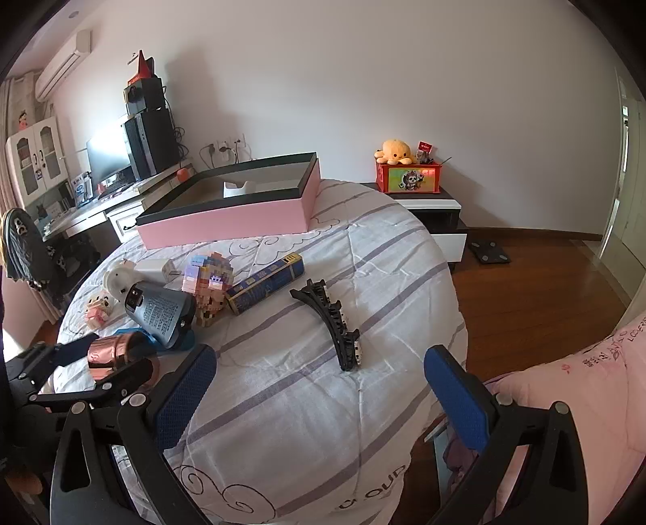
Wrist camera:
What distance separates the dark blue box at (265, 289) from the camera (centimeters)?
21.9 centimeters
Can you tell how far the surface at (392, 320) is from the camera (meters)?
0.179 meters
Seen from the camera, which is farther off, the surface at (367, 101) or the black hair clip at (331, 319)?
the surface at (367, 101)
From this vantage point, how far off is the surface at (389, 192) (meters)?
1.189 meters
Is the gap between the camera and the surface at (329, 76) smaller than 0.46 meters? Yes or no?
no
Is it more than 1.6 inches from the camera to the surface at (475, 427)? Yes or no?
yes
